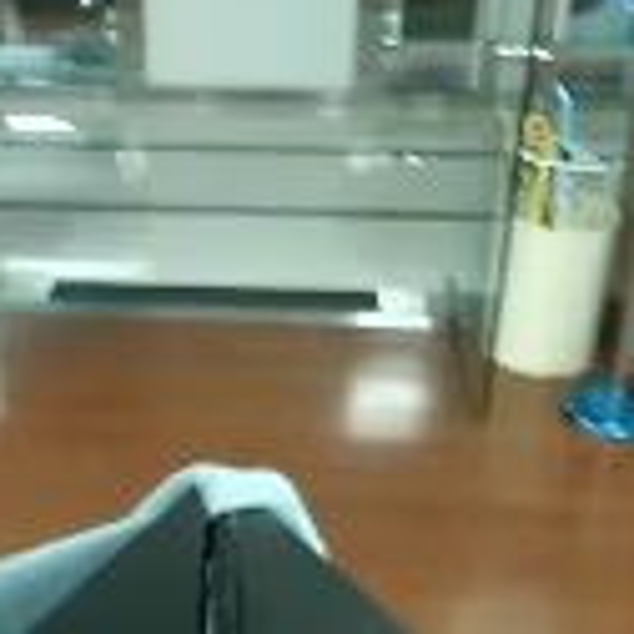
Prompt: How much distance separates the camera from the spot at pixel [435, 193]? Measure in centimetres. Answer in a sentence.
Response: From the lens, the spot at pixel [435, 193] is about 175.7 centimetres away.

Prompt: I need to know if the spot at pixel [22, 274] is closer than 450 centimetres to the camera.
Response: Yes

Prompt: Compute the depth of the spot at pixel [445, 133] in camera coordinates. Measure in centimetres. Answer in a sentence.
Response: Relative to the camera, the spot at pixel [445, 133] sits at a depth of 171.0 centimetres.

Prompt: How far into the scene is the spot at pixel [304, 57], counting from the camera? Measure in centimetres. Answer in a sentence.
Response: The depth of the spot at pixel [304, 57] is 168.7 centimetres.

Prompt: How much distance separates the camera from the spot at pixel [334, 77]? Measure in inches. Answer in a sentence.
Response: The distance from the camera to the spot at pixel [334, 77] is 66.7 inches.

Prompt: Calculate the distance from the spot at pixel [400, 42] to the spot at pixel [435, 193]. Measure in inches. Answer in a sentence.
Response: Between the spot at pixel [400, 42] and the spot at pixel [435, 193], the distance is 9.3 inches.

